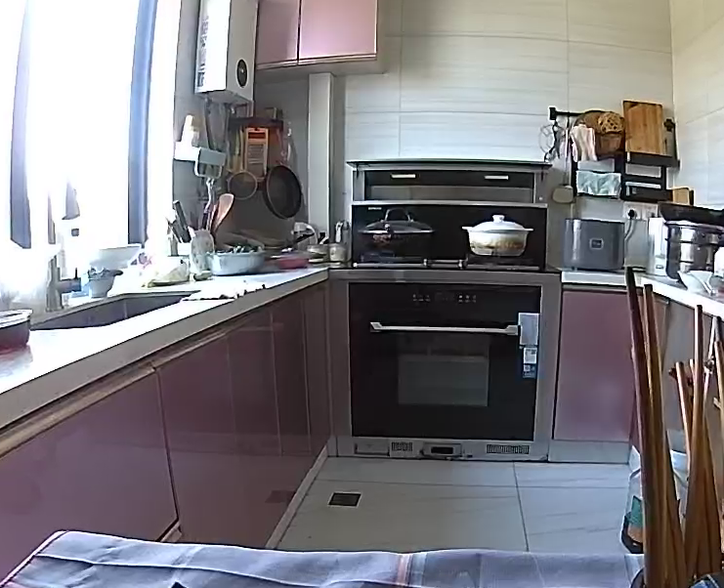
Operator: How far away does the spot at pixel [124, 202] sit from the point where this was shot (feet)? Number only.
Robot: 7.2
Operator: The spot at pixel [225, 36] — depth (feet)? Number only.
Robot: 7.6
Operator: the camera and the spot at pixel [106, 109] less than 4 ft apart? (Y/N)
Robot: N
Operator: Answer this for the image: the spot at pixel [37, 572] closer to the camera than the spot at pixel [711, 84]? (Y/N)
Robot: Y
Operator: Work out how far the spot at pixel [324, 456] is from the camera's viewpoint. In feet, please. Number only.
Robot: 7.9
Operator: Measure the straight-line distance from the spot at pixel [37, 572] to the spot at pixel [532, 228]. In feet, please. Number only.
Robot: 8.2
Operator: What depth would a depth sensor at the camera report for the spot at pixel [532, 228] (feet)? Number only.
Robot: 8.6
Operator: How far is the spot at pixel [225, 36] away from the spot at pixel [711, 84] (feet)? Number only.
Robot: 6.5
